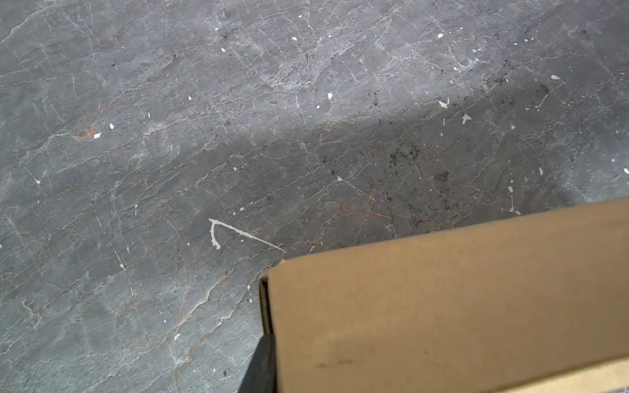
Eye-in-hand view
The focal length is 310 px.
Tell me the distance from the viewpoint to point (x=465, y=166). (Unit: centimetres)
approx. 30.0 cm
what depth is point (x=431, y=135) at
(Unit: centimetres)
approx. 30.3 cm
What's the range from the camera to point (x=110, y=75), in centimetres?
approx. 28.1 cm
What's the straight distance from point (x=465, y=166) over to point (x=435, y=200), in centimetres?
approx. 4.4 cm
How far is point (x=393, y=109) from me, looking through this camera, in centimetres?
approx. 30.5 cm
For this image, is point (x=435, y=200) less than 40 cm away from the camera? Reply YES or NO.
YES
